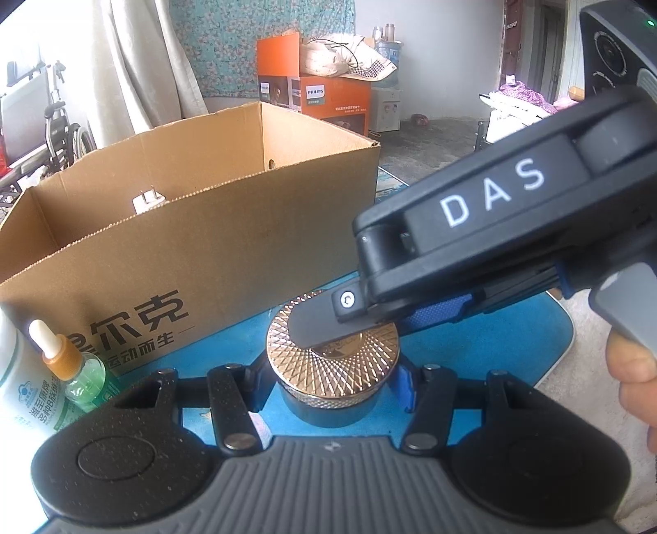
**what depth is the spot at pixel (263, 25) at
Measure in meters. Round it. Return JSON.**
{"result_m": 1.4}

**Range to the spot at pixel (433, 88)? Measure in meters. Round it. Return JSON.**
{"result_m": 2.3}

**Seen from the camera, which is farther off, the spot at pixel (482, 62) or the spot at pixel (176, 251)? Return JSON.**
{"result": "spot at pixel (482, 62)"}

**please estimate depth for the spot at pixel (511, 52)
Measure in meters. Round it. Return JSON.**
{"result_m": 2.3}

